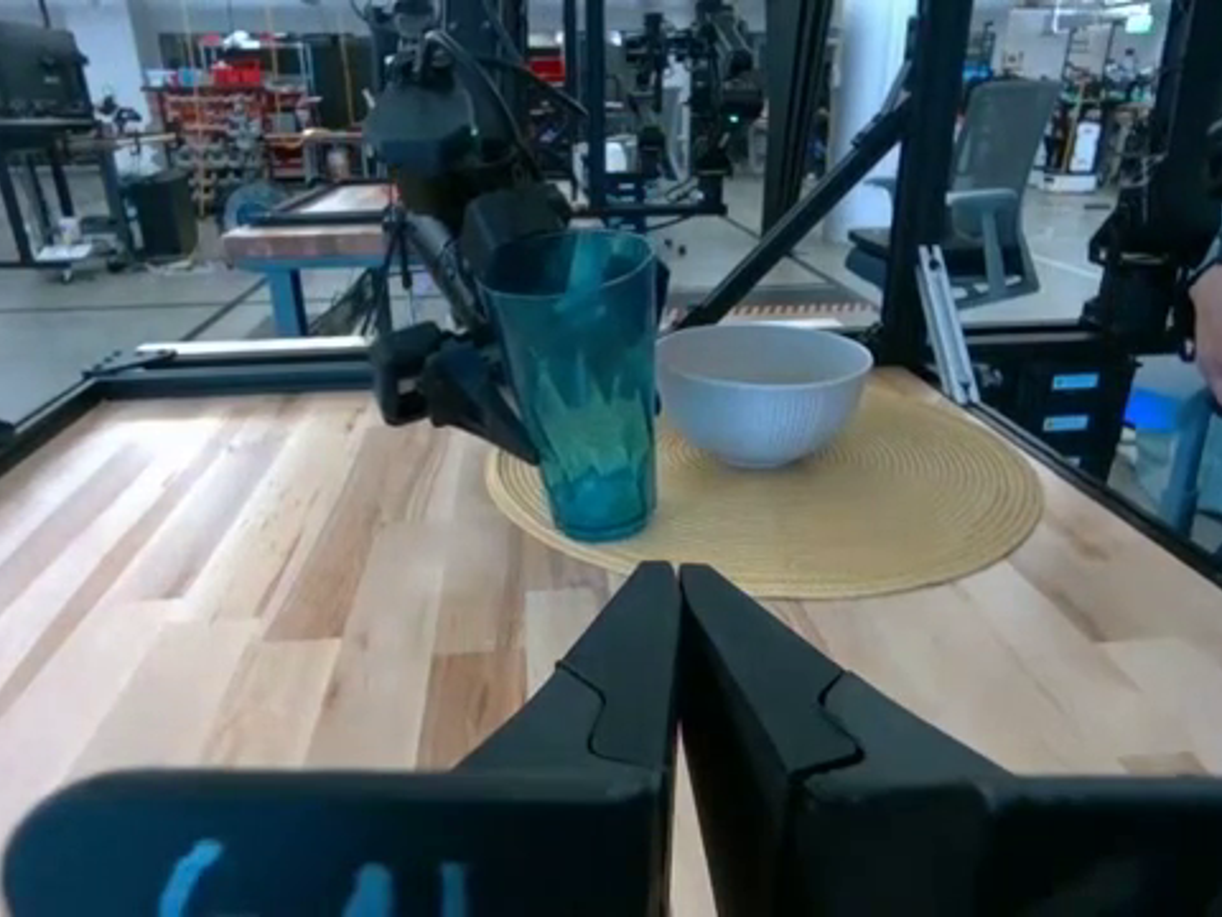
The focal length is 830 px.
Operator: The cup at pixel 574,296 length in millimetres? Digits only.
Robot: 174
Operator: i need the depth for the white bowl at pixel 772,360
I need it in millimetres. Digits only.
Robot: 635
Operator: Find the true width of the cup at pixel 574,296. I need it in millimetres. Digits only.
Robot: 74
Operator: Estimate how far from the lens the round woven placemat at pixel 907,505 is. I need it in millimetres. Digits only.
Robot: 525
